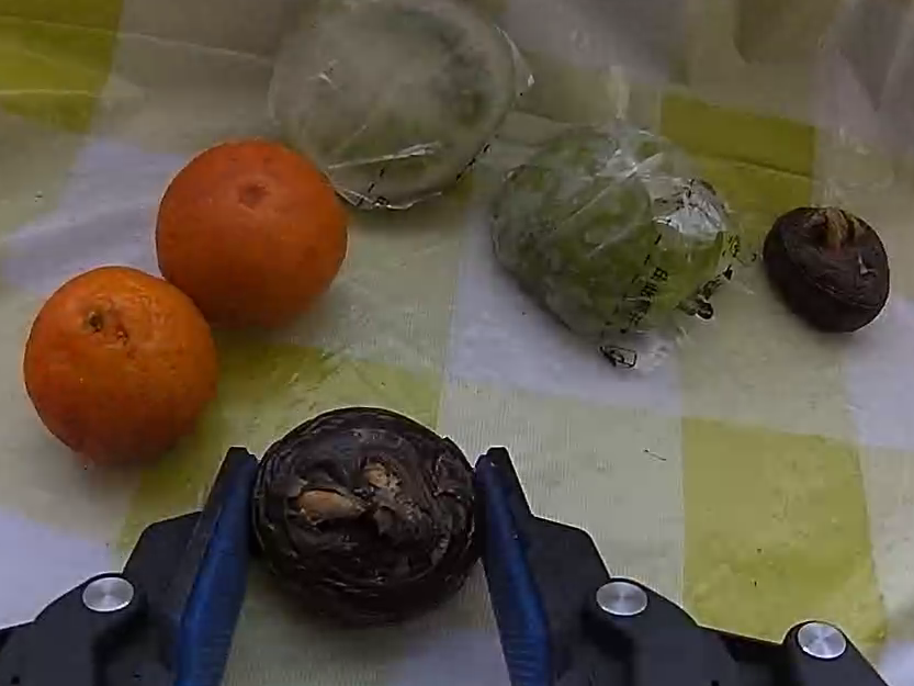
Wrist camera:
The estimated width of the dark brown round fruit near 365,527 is 3.6 centimeters.
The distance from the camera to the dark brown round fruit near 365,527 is 9.8 centimeters.
